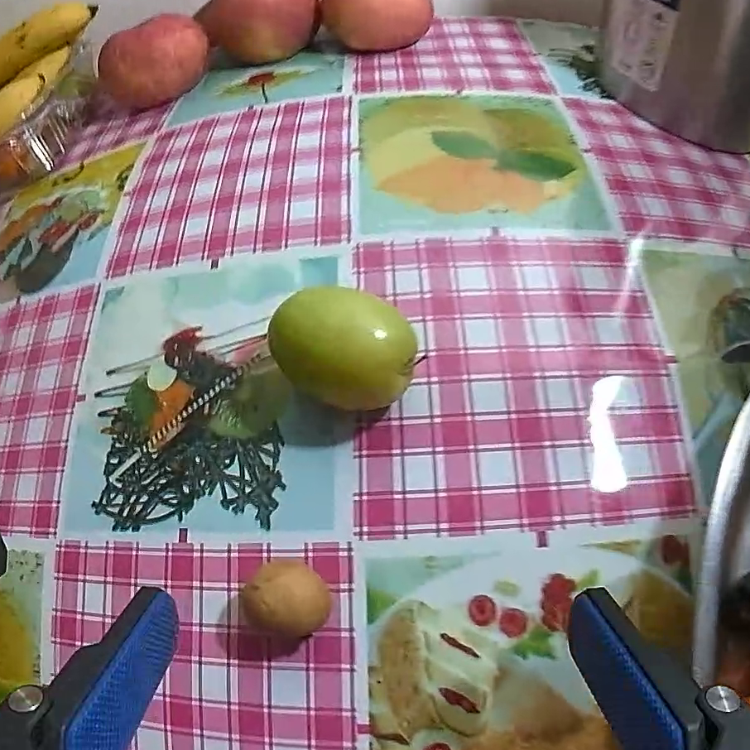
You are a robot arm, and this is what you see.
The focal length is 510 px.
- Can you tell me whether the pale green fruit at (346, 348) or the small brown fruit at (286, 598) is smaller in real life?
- The small brown fruit.
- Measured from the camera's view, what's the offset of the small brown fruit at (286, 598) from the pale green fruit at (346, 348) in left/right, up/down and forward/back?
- Left: 1.6 centimetres, down: 7.2 centimetres and back: 1.2 centimetres.
